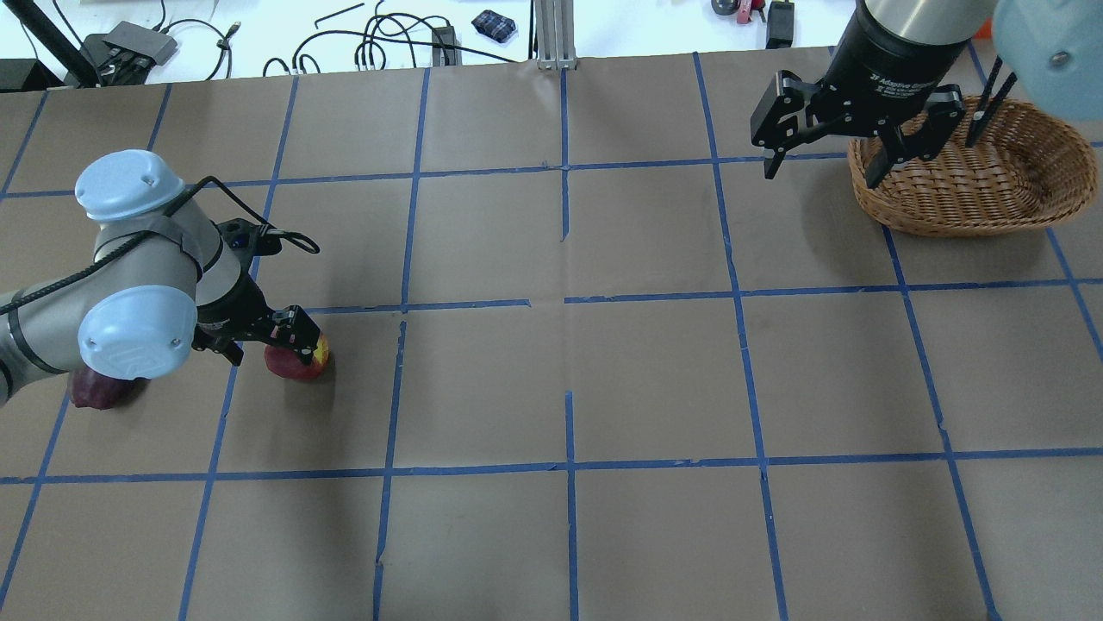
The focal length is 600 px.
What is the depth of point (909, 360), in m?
0.822
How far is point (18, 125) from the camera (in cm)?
109.7
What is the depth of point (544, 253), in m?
0.917
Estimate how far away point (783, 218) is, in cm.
91.7
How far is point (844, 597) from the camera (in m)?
0.707
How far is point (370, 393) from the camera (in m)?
0.838
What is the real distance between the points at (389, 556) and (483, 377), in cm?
25.5
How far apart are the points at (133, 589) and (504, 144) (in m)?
0.806
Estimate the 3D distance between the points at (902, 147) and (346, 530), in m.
0.740
